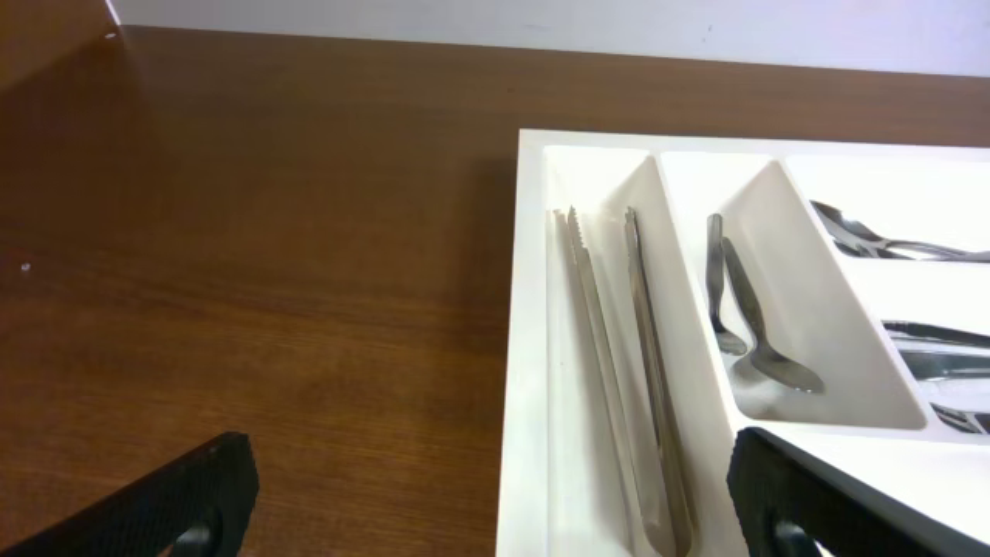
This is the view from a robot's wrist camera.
When the spoon at x=730, y=342 and the thin metal utensil at x=661, y=407 are compared by distance to the fingertips, the closer is the thin metal utensil.
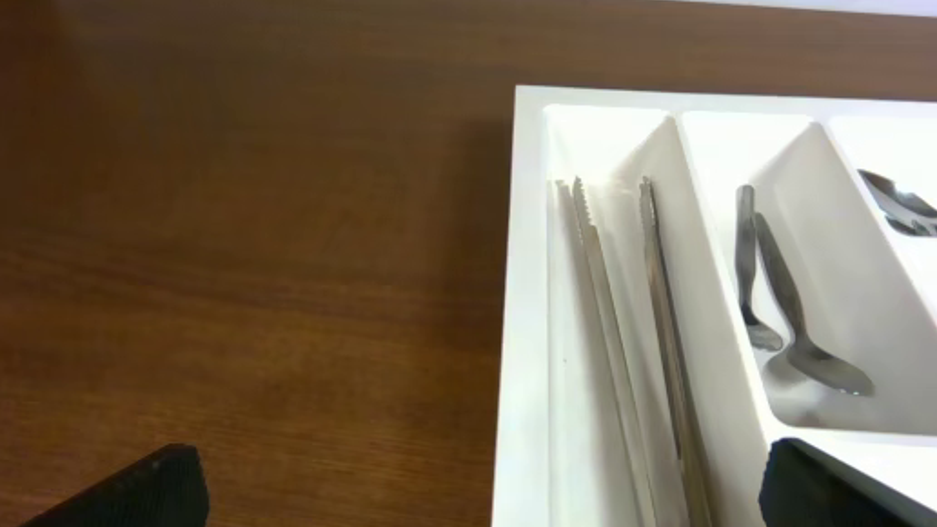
When the spoon at x=807, y=357 and the thin metal utensil at x=687, y=435 are compared by distance to the fingertips, the closer is the thin metal utensil.
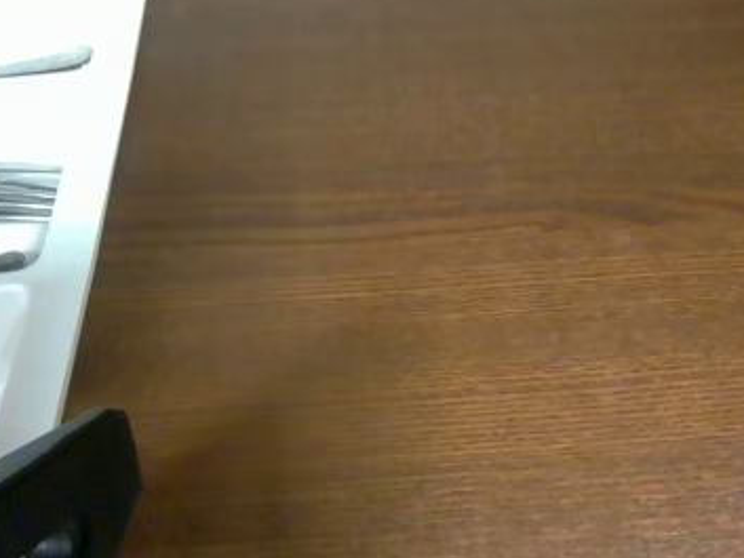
When the fork at x=1, y=192 and the thin metal utensil at x=55, y=62 are compared by distance to the fingertips, the closer is the fork.
